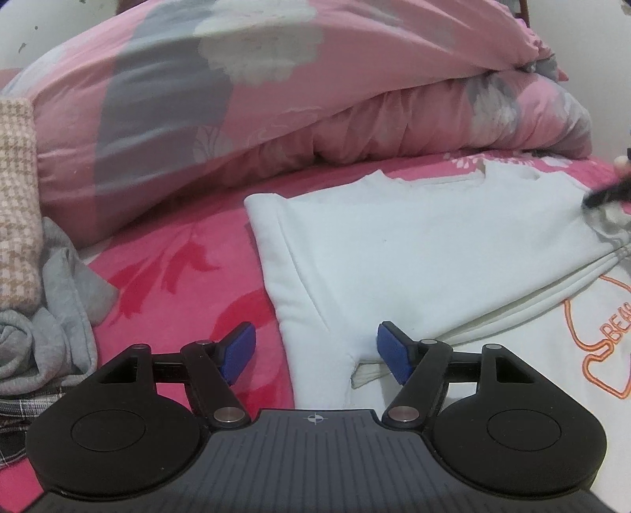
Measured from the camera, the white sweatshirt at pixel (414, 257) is 7.8 inches away.
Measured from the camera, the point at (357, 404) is 4.8 inches away.
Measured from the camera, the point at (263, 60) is 9.4 inches away.
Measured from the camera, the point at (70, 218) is 9.5 inches away.
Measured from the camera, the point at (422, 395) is 2.7 inches away.
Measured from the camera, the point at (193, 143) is 10.5 inches away.
